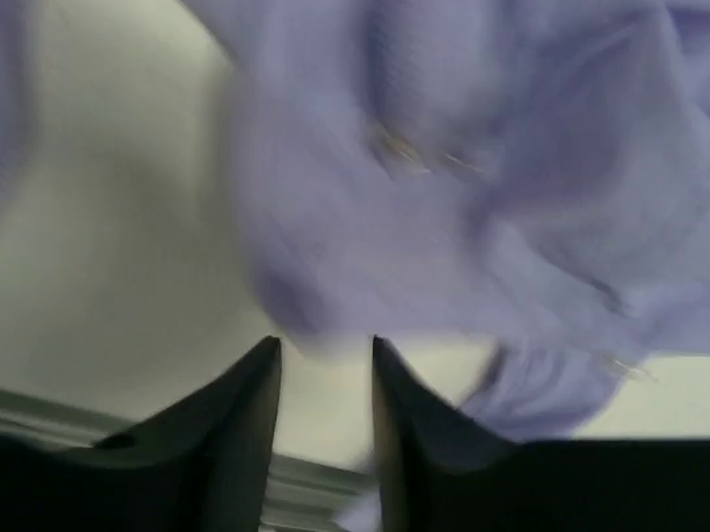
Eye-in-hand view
Range to point column 27, row 333 (inches)?
=> 7.2 inches
distance from the rail @ column 4, row 397 to point column 232, row 28 (inches)?
=> 6.3 inches
How far does the rail @ column 4, row 397 lie from the point of view of this shot (inches)?
=> 7.5 inches
How far back from the lens is point column 4, row 63 (inches)?
=> 5.5 inches
When you look at this picture and think about how far things are from the camera, which would you say is nearer, point column 232, row 28 or point column 150, row 337?
=> point column 232, row 28
dist point column 473, row 199 to point column 557, row 476 (inches)?
=> 7.4 inches
From the camera's point of view, is point column 473, row 199 or point column 81, row 236 farther away?
=> point column 473, row 199
What distance is point column 557, row 476 from the camera at (inches)?
=> 1.3 inches
